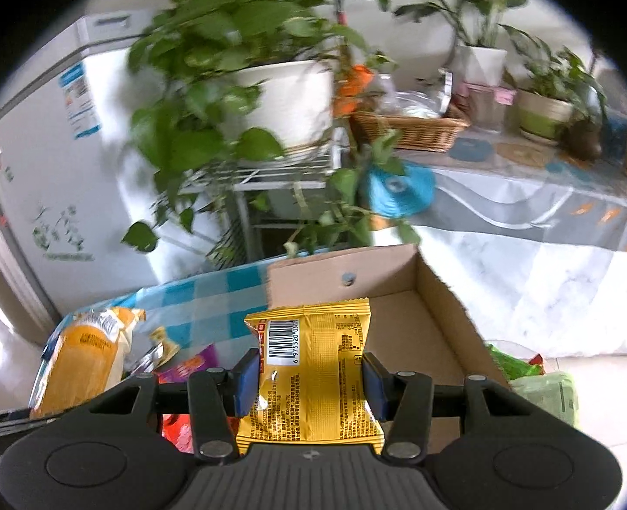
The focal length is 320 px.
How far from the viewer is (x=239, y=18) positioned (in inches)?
11.16

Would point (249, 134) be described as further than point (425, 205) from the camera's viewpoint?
No

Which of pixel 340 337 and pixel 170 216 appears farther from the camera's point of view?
pixel 170 216

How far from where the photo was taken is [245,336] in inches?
15.75

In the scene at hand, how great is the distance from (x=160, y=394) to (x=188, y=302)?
42.6 centimetres

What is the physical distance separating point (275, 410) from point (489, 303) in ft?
1.785

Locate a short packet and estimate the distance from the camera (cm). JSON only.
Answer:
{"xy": [316, 375], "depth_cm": 12.5}

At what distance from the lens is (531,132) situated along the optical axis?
1.824 ft

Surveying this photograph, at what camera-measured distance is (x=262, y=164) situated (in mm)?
438

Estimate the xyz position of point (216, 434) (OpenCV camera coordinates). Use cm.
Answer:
(-2.0, 3.7, 5.8)

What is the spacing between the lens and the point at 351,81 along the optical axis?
0.450m

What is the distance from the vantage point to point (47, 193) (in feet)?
1.470

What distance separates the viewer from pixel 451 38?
56.6 cm

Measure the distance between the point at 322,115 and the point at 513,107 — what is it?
18.64 inches

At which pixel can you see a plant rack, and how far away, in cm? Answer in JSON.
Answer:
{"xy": [277, 170], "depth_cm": 44.2}

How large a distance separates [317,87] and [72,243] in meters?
0.526

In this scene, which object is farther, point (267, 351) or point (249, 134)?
point (249, 134)

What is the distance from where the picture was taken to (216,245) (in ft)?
2.255

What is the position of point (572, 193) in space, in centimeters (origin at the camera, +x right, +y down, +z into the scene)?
(40.1, -10.2, 38.0)
